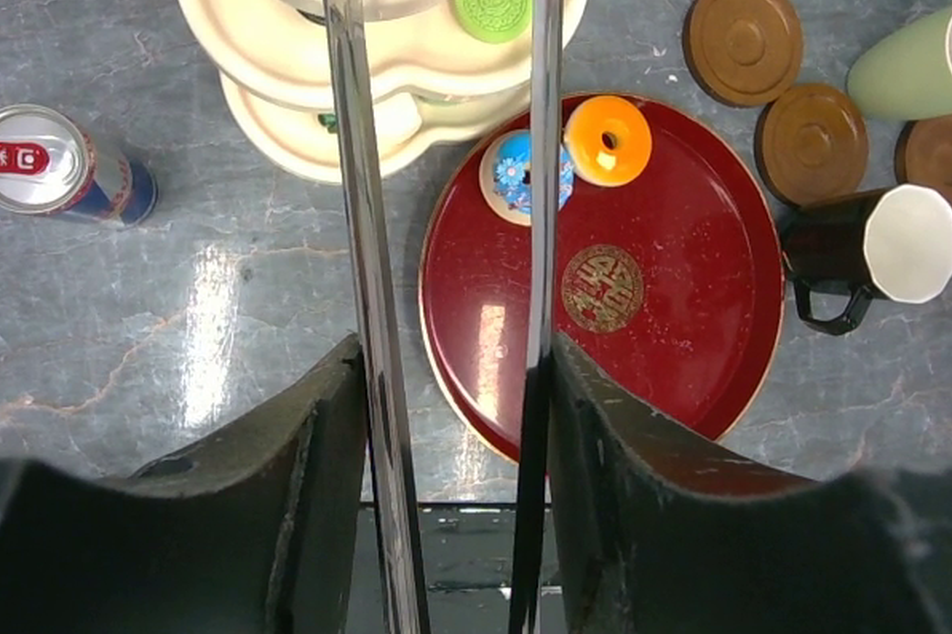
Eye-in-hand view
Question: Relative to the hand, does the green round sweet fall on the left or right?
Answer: Right

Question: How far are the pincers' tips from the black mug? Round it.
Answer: 16 inches

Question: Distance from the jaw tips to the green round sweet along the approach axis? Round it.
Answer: 10 inches

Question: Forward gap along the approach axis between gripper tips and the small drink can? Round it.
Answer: 6 inches

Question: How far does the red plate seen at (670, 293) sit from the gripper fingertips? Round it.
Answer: 16 inches

